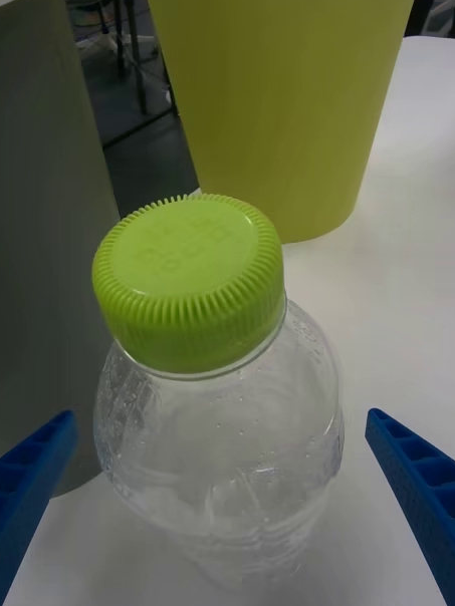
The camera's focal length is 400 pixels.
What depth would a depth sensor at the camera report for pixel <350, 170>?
13.1 inches

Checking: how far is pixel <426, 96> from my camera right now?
21.5 inches

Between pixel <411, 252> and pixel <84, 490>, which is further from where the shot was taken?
Pixel <411, 252>

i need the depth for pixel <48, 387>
6.7 inches

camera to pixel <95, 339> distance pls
7.2 inches

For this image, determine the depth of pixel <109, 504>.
9.2 inches

